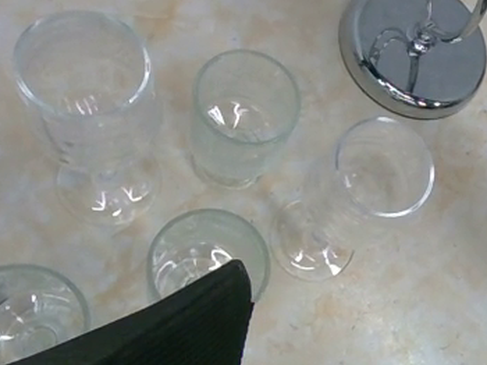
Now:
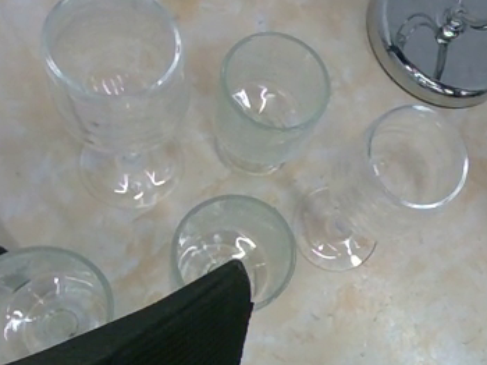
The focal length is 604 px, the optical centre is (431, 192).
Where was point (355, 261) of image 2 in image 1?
[334, 270]
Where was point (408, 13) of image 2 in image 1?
[380, 27]
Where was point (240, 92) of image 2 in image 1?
[213, 109]
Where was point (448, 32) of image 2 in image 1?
[419, 46]
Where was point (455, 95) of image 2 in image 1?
[428, 107]
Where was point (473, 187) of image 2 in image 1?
[448, 195]
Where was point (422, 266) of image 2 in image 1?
[399, 274]
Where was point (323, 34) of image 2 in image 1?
[297, 49]
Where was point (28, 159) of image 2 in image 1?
[5, 179]
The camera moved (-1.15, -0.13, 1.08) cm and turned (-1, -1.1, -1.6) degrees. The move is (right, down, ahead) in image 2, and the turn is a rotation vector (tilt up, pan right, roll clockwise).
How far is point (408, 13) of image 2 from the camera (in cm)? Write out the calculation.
Match in image 1: (380, 27)
Lens distortion: small
With the camera's turn undone = (380, 27) rotated by (1, 1.1, 1.6) degrees = (396, 15)
Shift in x = 396 − 408 = -12 px
Pixels from centre = 396 − 431 = -35 px
Depth = (focal length × move right − pixels from centre × move ahead) / shift = (604 × (-1.15) − (-35) × 1.08) / (-12) = (-694.6 − (-37.8)) / (-12) = -656.8 / (-12) = 54.7 cm
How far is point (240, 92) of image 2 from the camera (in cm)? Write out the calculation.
Match in image 1: (213, 109)
Lens distortion: small
With the camera's turn undone = (213, 109) rotated by (1, 1.1, 1.6) degrees = (228, 93)
Shift in x = 228 − 240 = -12 px
Pixels from centre = 228 − 431 = -203 px
Depth = (focal length × move right − pixels from centre × move ahead) / shift = (604 × (-1.15) − (-203) × 1.08) / (-12) = (-694.6 − (-219.24)) / (-12) = -475.36 / (-12) = 39.6 cm
